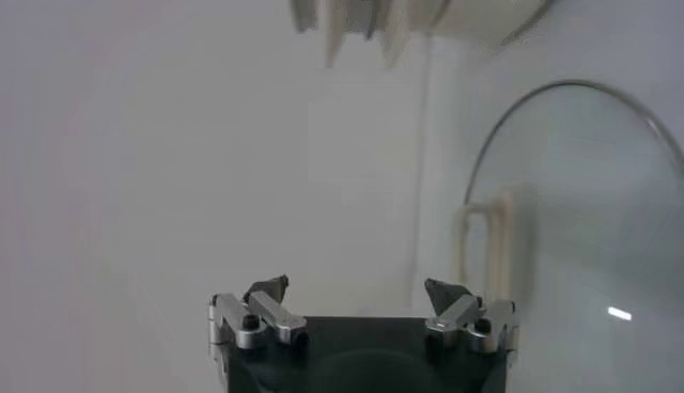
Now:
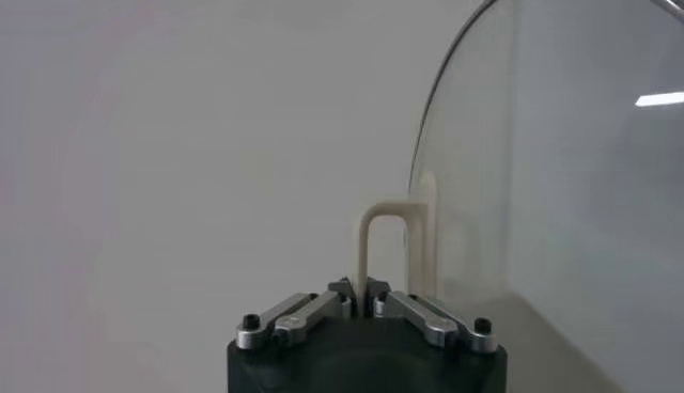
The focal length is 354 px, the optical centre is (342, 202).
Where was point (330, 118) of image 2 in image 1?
[259, 165]
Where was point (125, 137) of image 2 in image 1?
[66, 163]
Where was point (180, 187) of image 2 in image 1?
[112, 214]
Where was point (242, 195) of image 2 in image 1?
[171, 227]
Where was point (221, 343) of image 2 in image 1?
[132, 371]
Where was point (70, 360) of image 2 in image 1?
out of view
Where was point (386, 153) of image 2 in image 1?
[305, 200]
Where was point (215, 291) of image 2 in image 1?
[133, 317]
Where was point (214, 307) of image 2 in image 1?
[129, 333]
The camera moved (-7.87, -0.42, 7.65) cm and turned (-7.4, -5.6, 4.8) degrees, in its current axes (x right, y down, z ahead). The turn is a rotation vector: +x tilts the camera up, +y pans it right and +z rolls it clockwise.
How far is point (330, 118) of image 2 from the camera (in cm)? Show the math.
Match in image 1: (259, 165)
Lens distortion: small
Without the rotation = (259, 165) rotated by (7.4, 5.6, -4.8) degrees = (289, 125)
Parallax in x = 289 − 330 = -41 px
Pixels from centre = 289 − 342 = -53 px
Depth = (focal length × move right − pixels from centre × move ahead) ÷ parallax = (354 × (-7.87) − (-53) × 7.65) ÷ (-41) = (-2785.98 − (-405.45)) ÷ (-41) = -2380.53 ÷ (-41) = 58.1 cm
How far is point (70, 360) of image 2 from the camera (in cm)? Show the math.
Match in image 1: out of view, so can't triangulate
Depth by eye ≈ 68.4 cm
